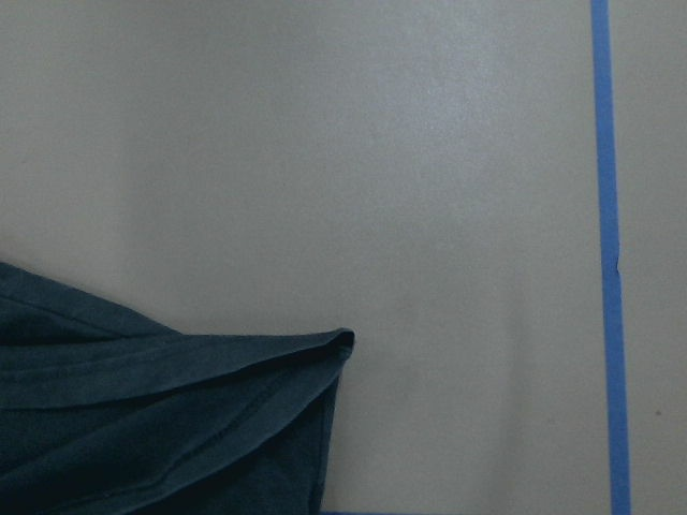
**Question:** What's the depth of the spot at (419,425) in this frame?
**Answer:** About 0.254 m

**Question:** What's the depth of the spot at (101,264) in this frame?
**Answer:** About 0.269 m

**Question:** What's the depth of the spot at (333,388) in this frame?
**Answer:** About 0.255 m

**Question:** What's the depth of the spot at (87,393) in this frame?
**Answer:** About 0.250 m

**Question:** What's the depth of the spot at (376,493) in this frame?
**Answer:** About 0.250 m

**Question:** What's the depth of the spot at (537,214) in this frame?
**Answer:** About 0.269 m

